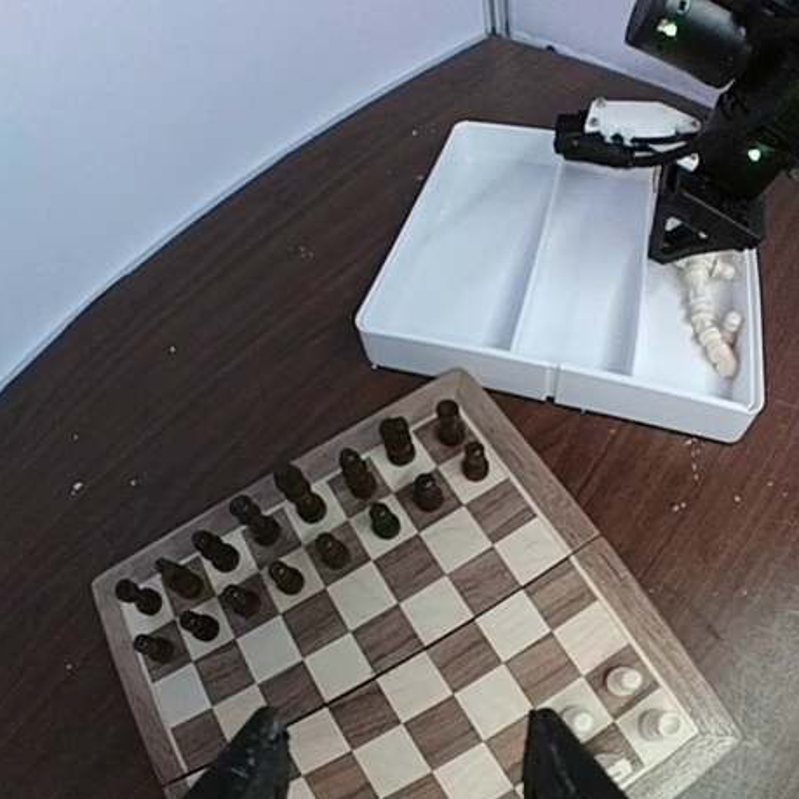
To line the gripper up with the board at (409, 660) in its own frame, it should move 0.1 inches to the right and 5.6 inches down.
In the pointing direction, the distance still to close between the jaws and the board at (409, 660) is 6.1 inches.
